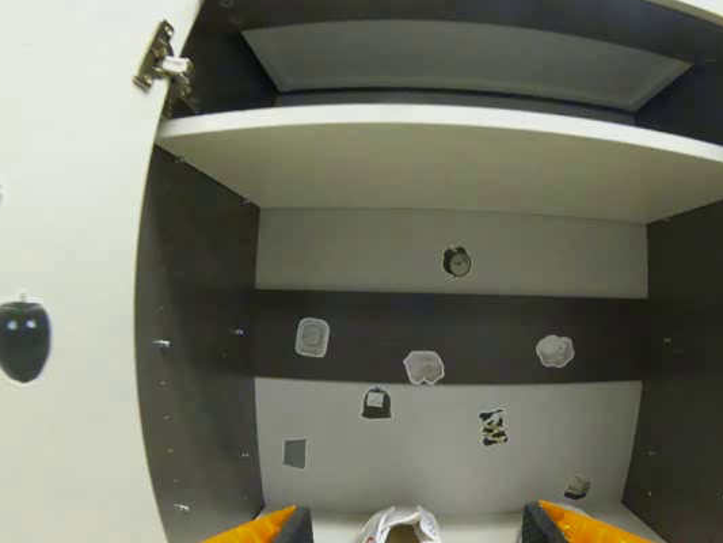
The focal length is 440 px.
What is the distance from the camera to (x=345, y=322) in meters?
0.510

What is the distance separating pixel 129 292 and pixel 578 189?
383 mm

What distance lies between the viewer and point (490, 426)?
481 millimetres

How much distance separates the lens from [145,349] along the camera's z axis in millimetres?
289

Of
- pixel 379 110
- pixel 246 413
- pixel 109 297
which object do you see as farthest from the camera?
pixel 246 413

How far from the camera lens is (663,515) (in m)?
0.324

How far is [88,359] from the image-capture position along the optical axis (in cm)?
20.4

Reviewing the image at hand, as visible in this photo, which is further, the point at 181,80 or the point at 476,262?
the point at 476,262

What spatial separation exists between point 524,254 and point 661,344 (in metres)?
0.212

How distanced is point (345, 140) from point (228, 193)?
0.610 feet

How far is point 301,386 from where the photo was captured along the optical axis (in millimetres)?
508

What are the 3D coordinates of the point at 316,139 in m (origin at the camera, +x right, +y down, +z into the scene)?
(-0.034, -0.107, 0.297)

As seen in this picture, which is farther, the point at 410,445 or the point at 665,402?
the point at 410,445

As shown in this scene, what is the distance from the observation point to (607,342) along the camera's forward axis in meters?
0.475

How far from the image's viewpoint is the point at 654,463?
14.95 inches

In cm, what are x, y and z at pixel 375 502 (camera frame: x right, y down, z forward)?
(1.0, 33.6, 48.5)

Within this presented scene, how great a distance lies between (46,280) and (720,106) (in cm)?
54.3

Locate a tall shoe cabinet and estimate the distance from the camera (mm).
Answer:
(465, 154), 311 mm
